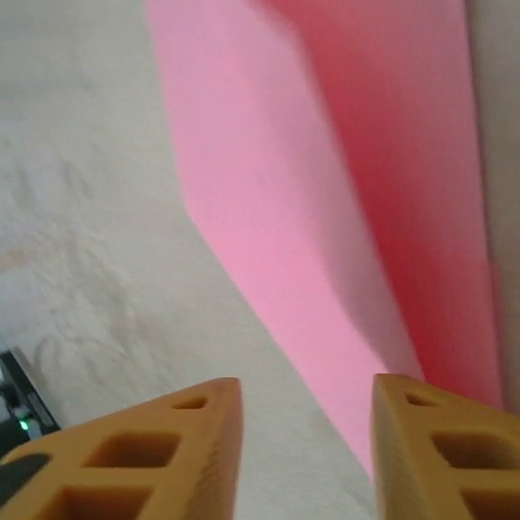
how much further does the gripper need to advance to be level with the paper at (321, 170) Approximately 34 millimetres.
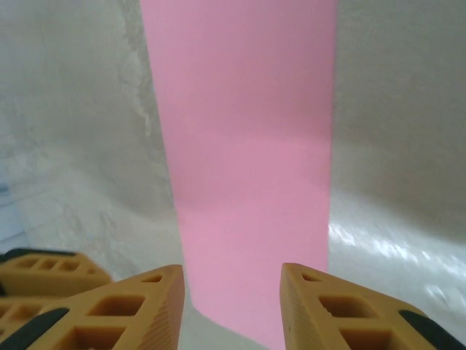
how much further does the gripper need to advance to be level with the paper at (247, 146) Approximately 56 millimetres.
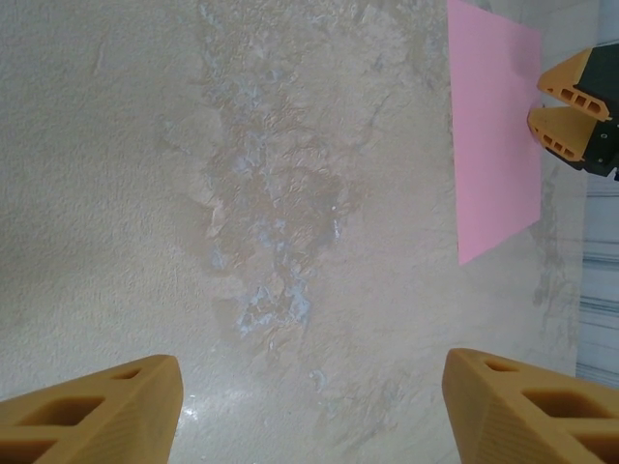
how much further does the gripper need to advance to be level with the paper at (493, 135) Approximately 258 millimetres.
